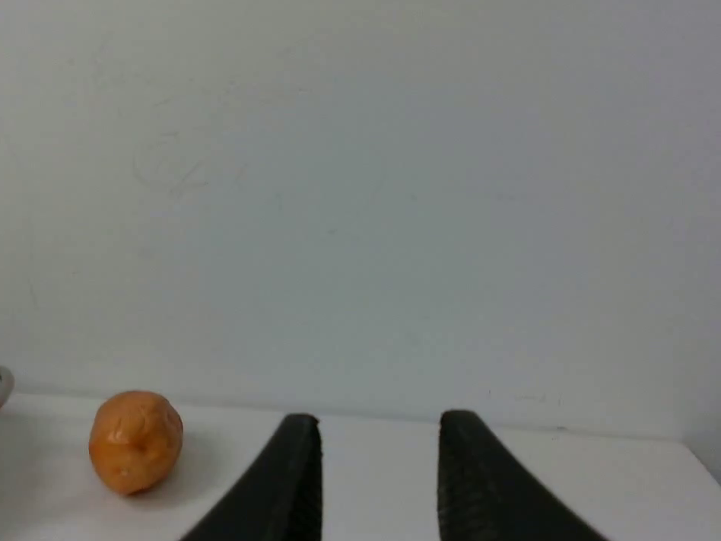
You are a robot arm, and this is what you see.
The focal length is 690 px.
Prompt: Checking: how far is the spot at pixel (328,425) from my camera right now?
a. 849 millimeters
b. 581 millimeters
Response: b. 581 millimeters

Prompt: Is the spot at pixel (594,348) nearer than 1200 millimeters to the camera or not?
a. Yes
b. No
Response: a. Yes

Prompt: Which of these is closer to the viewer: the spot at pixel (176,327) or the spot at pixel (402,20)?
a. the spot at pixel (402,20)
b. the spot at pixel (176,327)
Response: a. the spot at pixel (402,20)

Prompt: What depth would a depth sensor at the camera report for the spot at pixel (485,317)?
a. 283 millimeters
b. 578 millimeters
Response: b. 578 millimeters

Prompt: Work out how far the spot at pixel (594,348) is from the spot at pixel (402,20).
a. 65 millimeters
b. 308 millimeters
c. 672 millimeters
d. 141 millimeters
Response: b. 308 millimeters

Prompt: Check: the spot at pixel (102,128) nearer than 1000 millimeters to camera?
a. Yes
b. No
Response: a. Yes

